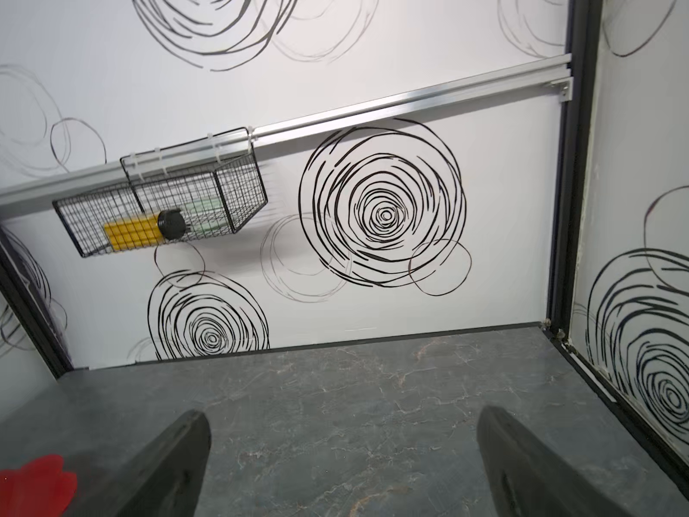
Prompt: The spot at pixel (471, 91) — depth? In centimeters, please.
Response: 45.5 cm.

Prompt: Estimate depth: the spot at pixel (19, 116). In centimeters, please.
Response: 57.3 cm.

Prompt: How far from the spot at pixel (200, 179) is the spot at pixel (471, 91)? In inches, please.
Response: 18.6 in.

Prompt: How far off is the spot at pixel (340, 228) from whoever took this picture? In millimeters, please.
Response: 590 mm.

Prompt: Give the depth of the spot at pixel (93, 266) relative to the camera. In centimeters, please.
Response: 69.5 cm.

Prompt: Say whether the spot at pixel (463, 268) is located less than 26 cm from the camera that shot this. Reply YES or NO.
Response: NO.

